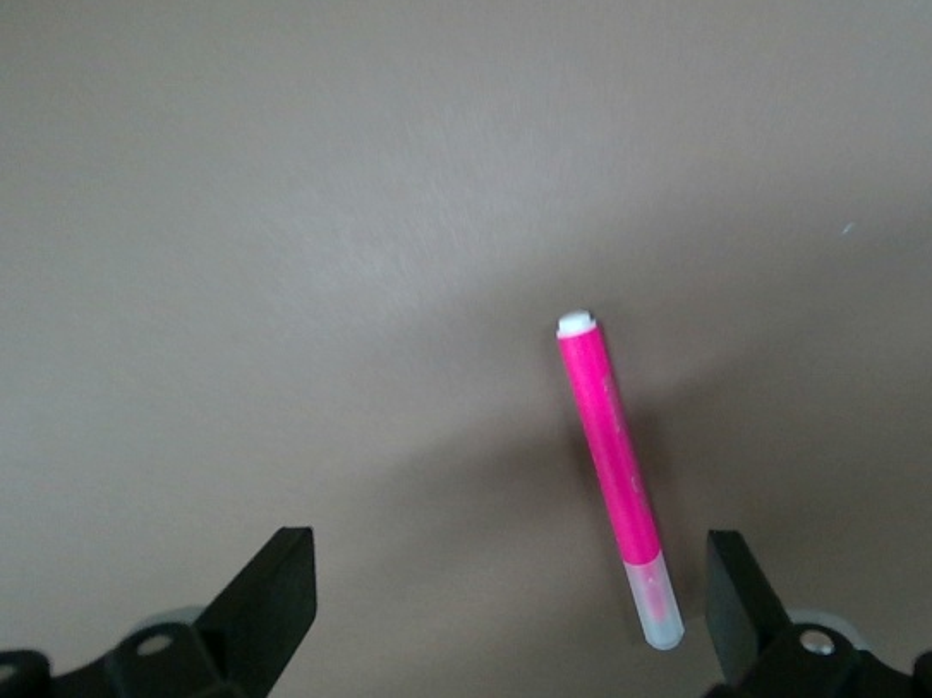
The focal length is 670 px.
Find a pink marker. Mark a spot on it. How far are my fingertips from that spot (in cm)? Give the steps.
Where the fingertips would meet: pixel (512, 545), depth ≈ 16.4 cm
Pink marker: pixel (580, 345), depth ≈ 23.8 cm
Forward = object depth - fingertip depth = 23.8 - 16.4 = 7.4 cm
Right of the fingertips ≈ 2.0 cm
Down from the fingertips ≈ -4.4 cm
Distance = sqrt(forward^2 + right^2 + down^2) = sqrt(7.4^2 + 2.0^2 + (-4.4)^2) = 8.8 cm
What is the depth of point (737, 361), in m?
0.248
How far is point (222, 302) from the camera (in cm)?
24.6
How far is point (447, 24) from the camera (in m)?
0.234
